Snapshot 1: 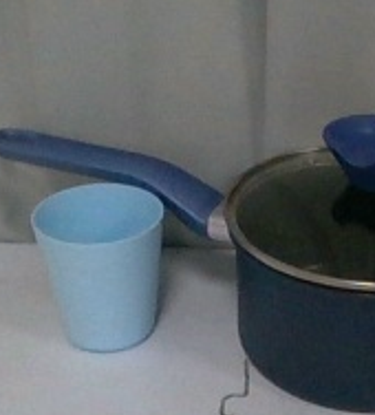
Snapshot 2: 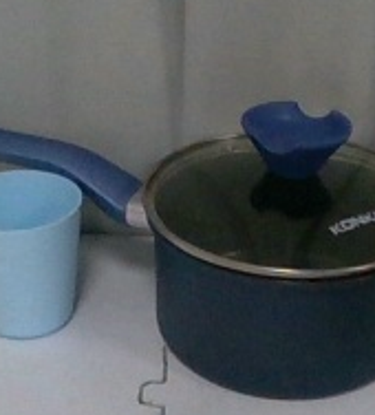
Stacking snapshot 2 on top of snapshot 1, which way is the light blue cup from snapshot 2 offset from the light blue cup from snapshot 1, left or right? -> Left.
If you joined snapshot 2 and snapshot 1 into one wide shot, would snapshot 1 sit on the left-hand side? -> Yes.
